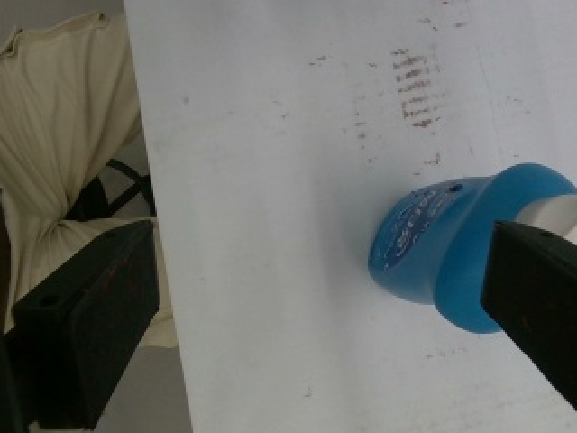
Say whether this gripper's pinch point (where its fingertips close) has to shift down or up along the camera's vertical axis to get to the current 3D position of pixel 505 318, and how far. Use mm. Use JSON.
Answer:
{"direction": "down", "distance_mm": 18}

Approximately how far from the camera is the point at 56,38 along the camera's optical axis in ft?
1.504

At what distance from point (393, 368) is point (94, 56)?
0.466 metres

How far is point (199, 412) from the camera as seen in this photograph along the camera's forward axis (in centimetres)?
32.1

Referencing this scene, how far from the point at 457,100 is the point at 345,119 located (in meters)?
0.099

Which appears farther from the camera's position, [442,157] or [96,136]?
[96,136]

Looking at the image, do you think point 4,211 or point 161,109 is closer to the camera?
point 161,109

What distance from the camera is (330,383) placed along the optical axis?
325 mm

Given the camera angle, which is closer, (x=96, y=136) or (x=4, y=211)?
(x=4, y=211)

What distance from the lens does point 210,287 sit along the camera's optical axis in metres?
0.328

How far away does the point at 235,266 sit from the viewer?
33.0 cm

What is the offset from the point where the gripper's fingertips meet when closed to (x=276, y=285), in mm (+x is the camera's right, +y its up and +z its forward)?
(-17, -52, 217)

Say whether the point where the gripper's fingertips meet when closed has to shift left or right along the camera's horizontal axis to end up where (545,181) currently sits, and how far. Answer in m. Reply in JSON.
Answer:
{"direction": "right", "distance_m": 0.112}

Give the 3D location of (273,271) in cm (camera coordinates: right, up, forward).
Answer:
(-1.3, -4.6, 33.0)

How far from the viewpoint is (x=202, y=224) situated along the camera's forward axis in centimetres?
33.1

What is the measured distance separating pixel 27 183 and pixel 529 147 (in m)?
0.537

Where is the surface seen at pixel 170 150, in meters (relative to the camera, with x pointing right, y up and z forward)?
(-0.101, 0.056, 0.334)

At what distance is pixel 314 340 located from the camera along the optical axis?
1.074 ft

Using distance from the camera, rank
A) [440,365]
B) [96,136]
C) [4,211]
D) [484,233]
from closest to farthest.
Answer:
1. [484,233]
2. [440,365]
3. [4,211]
4. [96,136]

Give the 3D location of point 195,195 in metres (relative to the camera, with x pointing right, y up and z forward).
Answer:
(-0.079, 0.018, 0.332)

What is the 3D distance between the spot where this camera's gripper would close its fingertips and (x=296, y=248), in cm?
22.0

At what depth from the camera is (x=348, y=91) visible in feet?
1.115

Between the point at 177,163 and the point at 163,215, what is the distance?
46mm

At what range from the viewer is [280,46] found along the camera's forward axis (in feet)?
1.119

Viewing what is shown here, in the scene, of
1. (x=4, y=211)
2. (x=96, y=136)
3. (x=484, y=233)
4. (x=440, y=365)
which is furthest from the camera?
(x=96, y=136)

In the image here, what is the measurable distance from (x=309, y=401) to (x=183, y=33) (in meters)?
0.333

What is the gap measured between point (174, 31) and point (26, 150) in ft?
0.836
